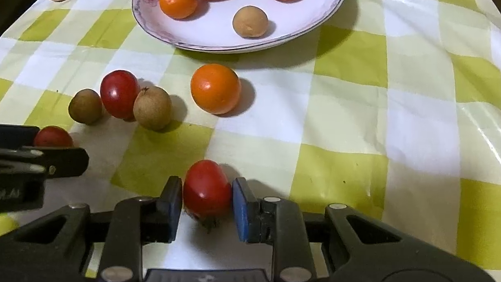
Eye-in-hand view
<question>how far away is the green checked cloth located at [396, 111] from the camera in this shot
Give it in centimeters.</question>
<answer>17.4</answer>
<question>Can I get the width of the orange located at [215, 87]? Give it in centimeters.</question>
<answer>3.2</answer>
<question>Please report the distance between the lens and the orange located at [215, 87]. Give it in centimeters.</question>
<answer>18.6</answer>
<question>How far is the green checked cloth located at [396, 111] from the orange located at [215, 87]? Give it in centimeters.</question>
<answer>12.3</answer>
